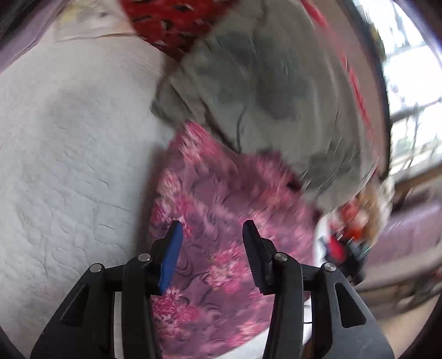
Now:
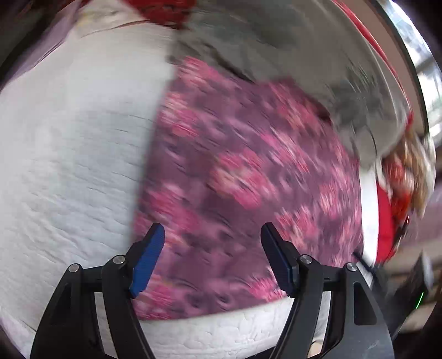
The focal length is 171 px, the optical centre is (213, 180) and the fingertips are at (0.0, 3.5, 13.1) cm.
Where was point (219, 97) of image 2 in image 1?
[211, 182]
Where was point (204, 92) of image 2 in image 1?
[197, 173]
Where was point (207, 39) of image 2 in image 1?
[205, 95]
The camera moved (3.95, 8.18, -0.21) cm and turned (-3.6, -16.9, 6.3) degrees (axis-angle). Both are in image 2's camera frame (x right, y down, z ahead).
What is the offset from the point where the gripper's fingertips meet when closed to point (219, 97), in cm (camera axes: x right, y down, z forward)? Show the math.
In image 1: (211, 182)
Lens distortion: too large to triangulate
Estimated depth ≈ 17.4 cm
Right of the camera ≈ 0.6 cm
Down from the camera ≈ -9.2 cm
From the fingertips = (right, down, depth) - fingertips = (0.6, -9.2, 17.4) - (0.0, 3.5, 13.1) = (0.6, -12.7, 4.3) cm
Is that point where the fingertips would close? no
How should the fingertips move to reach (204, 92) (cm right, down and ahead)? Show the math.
In image 1: (197, 173)
Lens distortion: too large to triangulate
Estimated depth ≈ 17.0 cm
Right of the camera ≈ -1.1 cm
Down from the camera ≈ -9.7 cm
From the fingertips = (right, down, depth) - fingertips = (-1.1, -9.7, 17.0) - (0.0, 3.5, 13.1) = (-1.1, -13.2, 3.9) cm
Is that point where the fingertips would close? no
